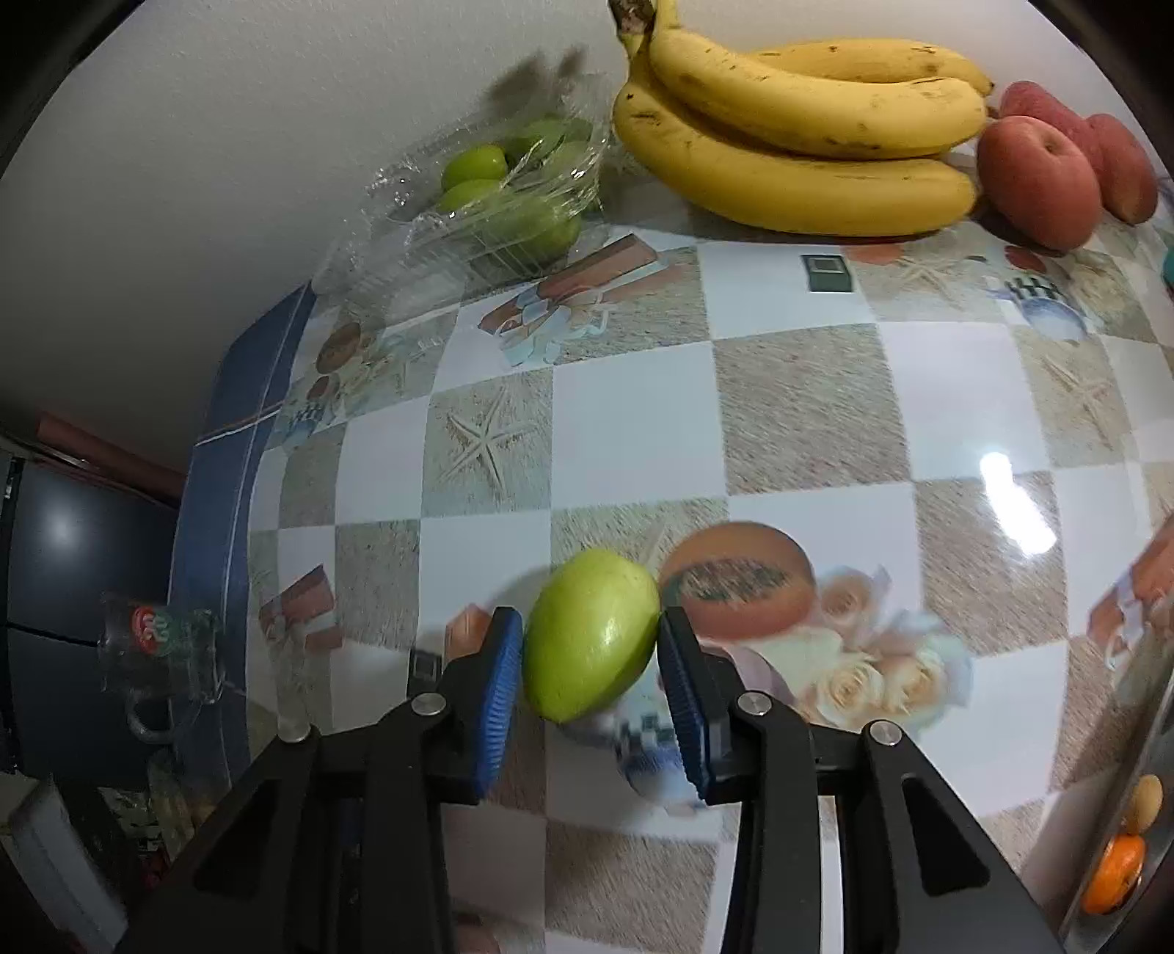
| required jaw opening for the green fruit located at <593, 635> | 35 mm |
